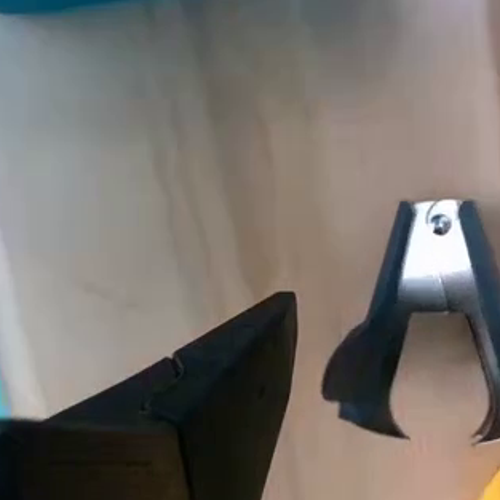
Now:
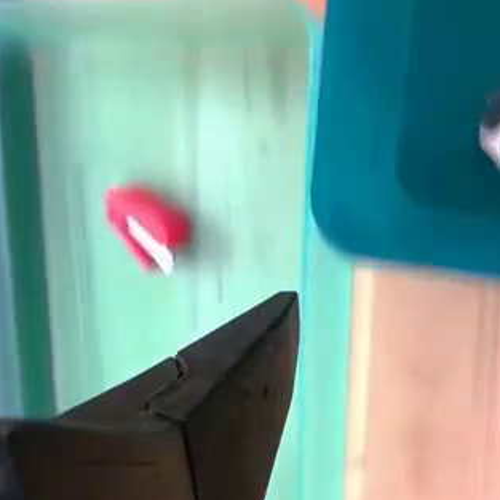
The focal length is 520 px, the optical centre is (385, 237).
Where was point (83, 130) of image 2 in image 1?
out of view
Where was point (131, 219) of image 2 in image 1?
out of view
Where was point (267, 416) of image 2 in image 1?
on the gripper
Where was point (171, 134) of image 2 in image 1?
out of view
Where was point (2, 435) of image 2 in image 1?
on the gripper
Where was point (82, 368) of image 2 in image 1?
out of view
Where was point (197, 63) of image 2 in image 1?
out of view
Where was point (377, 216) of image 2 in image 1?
out of view
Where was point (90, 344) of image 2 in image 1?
out of view
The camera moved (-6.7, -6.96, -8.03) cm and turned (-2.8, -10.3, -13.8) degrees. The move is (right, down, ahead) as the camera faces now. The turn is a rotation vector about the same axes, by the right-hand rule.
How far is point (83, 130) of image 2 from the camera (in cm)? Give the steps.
Same point in image 1: out of view, so can't triangulate
Depth ~ 25.5 cm
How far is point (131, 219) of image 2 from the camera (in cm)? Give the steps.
Same point in image 1: out of view, so can't triangulate
Depth ~ 23.6 cm
